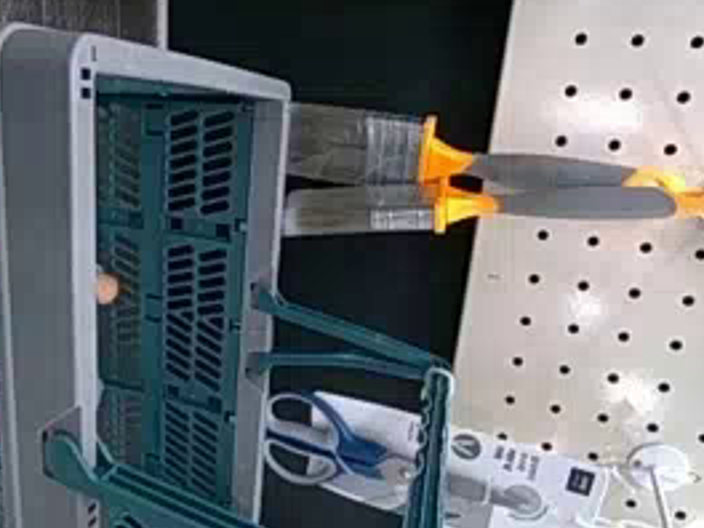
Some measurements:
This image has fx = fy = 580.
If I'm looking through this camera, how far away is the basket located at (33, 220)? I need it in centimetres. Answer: 15.3 cm
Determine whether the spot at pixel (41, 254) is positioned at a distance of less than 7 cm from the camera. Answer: nope
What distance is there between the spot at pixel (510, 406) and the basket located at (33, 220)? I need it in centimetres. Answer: 35.6 cm
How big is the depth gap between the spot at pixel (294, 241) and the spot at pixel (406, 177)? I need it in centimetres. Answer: 9.0 cm
